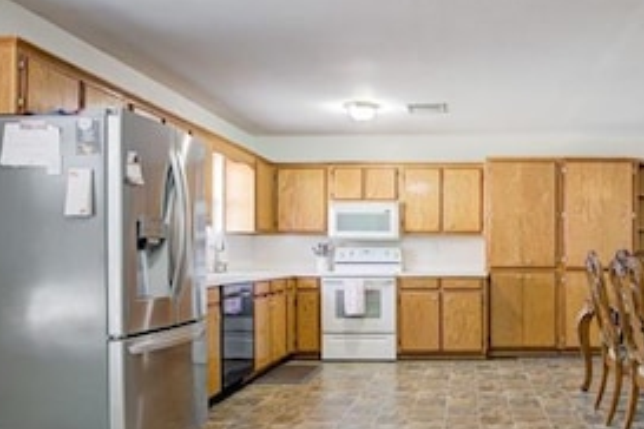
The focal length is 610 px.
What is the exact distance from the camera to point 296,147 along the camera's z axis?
6975mm

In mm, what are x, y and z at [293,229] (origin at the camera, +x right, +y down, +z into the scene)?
(-228, 186, 6763)

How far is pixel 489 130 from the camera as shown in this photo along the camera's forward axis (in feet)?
20.6

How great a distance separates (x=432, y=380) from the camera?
16.4 feet

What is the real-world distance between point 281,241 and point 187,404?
11.6 ft

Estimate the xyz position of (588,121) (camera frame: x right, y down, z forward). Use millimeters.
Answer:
(2626, -918, 5649)

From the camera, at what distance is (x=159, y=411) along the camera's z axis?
326cm

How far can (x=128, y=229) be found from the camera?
123 inches

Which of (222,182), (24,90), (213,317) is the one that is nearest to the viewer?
(24,90)

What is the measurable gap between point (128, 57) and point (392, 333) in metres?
3.29

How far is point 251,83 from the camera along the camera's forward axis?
488 centimetres

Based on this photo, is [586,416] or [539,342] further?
[539,342]

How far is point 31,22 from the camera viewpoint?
12.4 ft

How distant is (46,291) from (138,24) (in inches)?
62.4

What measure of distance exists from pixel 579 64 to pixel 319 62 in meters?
1.75

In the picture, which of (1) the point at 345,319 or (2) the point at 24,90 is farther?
(1) the point at 345,319

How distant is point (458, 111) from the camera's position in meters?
5.51

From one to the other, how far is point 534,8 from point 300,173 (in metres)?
3.88

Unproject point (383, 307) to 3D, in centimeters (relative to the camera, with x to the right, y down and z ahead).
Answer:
(65, 94, 602)

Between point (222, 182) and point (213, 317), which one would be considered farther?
point (222, 182)

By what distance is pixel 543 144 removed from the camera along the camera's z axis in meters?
6.32

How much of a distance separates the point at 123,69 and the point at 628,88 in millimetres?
3668

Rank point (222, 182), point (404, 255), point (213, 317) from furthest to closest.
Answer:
1. point (404, 255)
2. point (222, 182)
3. point (213, 317)
